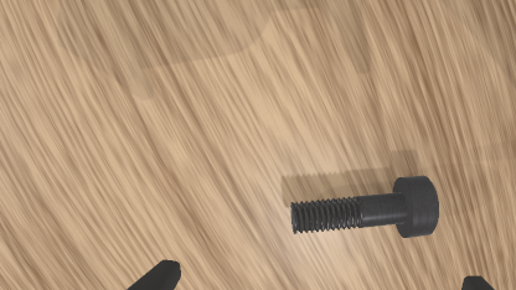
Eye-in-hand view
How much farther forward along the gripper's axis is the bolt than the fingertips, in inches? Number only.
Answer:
2.9
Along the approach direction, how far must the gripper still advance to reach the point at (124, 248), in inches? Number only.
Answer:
2.7
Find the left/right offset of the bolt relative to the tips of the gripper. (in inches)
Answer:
right 0.9
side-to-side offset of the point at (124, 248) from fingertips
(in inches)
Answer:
left 4.2
